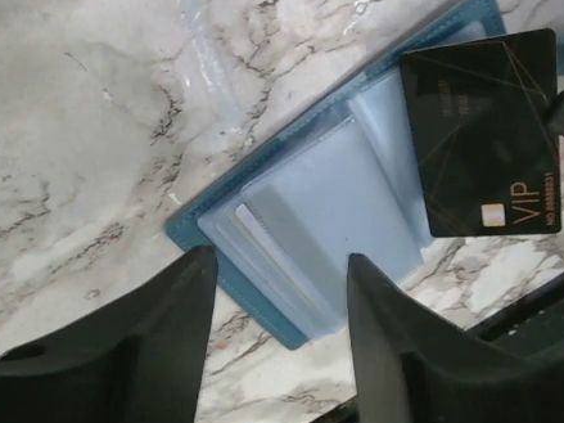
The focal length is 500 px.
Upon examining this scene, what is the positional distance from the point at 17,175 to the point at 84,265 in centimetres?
4.3

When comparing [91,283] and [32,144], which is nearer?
[32,144]

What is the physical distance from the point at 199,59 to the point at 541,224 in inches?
5.87

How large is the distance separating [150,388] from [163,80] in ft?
0.377

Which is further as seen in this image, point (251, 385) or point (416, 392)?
point (251, 385)

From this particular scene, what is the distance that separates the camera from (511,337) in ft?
1.128

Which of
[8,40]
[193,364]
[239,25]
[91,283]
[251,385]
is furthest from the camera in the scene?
[251,385]

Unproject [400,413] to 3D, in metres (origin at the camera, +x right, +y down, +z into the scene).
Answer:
(0.017, 0.029, 0.071)

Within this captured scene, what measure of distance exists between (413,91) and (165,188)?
0.338ft

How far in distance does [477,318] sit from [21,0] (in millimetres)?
290

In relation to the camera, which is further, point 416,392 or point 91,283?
point 91,283

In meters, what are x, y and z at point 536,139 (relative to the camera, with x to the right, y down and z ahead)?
(0.095, -0.027, 0.184)

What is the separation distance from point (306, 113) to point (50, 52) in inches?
3.64

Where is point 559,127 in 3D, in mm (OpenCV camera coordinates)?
(99, -30, 175)

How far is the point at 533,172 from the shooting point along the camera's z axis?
0.626ft

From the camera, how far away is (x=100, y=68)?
0.539 feet

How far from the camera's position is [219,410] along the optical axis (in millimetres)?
264

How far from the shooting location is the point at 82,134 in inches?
6.77

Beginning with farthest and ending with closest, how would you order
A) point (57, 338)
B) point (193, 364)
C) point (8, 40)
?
1. point (8, 40)
2. point (193, 364)
3. point (57, 338)

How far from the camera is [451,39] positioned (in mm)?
201

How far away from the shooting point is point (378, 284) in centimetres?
11.2

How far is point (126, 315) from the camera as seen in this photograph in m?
0.093

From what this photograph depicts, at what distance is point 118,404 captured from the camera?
7.4cm
